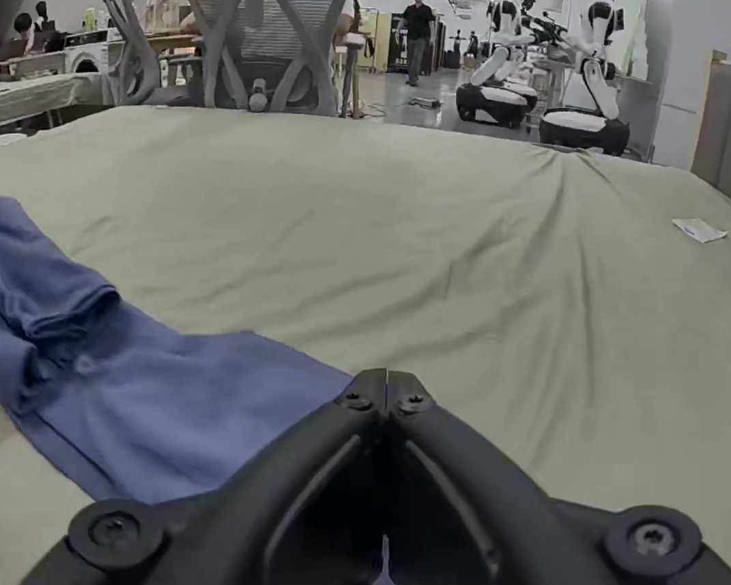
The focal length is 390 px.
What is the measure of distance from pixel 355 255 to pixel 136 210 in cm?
32.5

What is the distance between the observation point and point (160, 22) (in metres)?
1.799

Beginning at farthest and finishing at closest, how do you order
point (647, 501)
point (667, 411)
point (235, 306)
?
point (235, 306), point (667, 411), point (647, 501)

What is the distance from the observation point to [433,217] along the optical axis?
20.48 inches

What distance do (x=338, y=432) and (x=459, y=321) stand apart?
27.5 cm

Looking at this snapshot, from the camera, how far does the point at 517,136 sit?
9.818 ft

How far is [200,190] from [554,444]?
1.824 ft

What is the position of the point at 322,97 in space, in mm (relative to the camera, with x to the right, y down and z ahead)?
(-154, -644, 1183)

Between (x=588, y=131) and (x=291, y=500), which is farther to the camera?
(x=588, y=131)

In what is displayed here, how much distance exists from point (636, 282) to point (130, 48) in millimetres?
1895

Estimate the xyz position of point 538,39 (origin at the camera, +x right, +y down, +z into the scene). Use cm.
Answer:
(148.1, -209.7, 257.8)

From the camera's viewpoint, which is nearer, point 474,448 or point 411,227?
point 474,448

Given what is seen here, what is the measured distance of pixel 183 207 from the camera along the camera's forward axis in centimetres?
50.0

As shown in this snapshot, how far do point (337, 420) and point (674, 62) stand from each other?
10.858ft

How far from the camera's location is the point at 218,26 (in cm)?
91.8

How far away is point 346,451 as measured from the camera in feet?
0.269

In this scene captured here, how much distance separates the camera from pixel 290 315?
13.47 inches

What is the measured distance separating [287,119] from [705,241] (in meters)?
1.035

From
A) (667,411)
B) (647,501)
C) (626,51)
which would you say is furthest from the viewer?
(626,51)

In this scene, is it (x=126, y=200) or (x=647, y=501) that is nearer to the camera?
(x=647, y=501)

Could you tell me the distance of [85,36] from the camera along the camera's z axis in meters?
1.893

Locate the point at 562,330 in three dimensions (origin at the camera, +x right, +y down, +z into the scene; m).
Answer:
(0.180, 0.042, 0.333)

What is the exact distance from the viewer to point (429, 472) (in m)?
0.075
